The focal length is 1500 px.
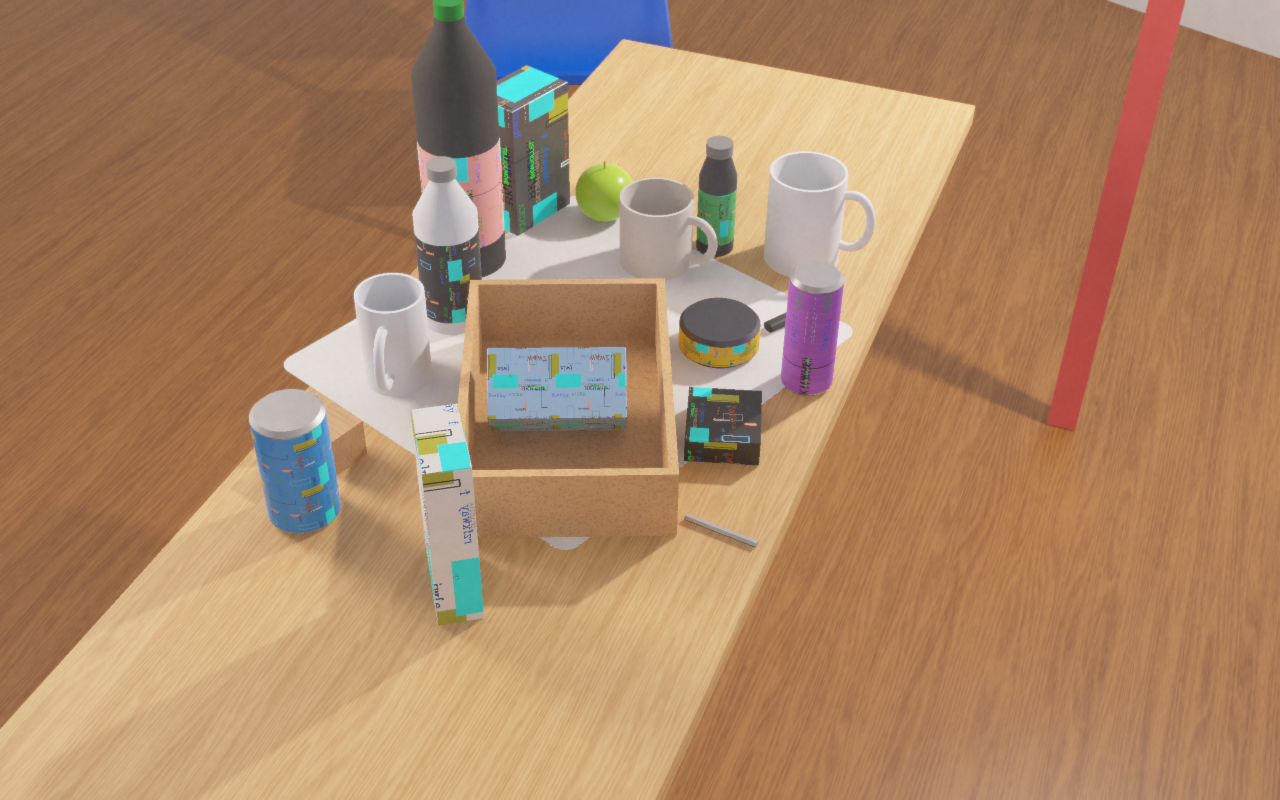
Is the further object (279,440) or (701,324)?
(701,324)

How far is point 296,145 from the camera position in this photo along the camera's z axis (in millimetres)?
3690

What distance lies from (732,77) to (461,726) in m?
1.138

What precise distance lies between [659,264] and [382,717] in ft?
2.141

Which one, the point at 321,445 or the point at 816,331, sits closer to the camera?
the point at 321,445

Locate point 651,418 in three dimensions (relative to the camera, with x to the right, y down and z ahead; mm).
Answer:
(11, 18, 1489)

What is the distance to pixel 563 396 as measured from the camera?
1.408m

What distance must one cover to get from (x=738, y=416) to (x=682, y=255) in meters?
0.283

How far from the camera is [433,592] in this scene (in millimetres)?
1283

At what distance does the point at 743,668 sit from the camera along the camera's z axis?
242.5 cm

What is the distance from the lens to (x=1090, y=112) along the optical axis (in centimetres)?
386.5

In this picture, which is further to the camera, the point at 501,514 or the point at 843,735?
the point at 843,735

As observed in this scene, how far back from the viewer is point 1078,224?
3454 mm

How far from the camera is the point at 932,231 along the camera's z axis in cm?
342.5

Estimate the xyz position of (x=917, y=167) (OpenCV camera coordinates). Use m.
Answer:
(0.346, -0.290, 1.875)

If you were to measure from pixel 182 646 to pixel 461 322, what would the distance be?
0.479 m

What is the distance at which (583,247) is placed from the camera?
1.727m

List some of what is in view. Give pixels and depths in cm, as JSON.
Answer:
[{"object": "box", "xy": [533, 147], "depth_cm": 169.6}, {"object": "mug", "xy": [393, 334], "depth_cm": 146.6}]
